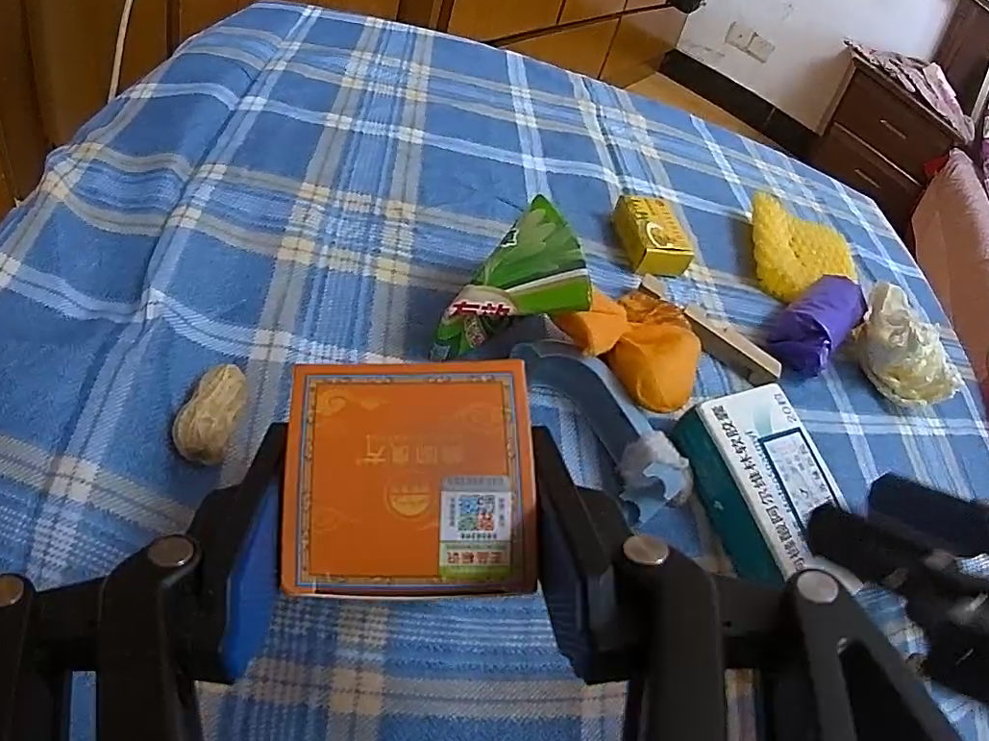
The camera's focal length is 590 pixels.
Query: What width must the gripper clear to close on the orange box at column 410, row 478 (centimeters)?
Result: 4.3 cm
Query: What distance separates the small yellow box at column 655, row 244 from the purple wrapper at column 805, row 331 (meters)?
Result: 0.082 m
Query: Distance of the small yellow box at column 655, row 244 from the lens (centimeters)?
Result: 24.9 cm
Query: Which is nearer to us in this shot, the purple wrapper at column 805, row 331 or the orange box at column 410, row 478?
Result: the orange box
